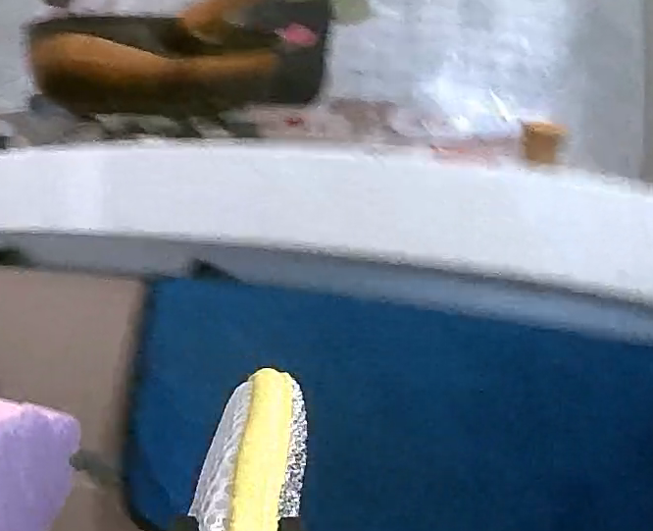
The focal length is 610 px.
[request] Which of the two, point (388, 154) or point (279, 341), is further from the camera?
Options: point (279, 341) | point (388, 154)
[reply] point (279, 341)
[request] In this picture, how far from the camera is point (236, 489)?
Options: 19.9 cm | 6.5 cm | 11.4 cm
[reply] 11.4 cm
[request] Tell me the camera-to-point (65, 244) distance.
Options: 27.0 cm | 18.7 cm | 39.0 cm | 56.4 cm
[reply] 39.0 cm
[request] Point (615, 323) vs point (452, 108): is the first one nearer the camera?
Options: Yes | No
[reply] Yes
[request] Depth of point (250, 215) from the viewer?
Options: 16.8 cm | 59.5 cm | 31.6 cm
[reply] 31.6 cm
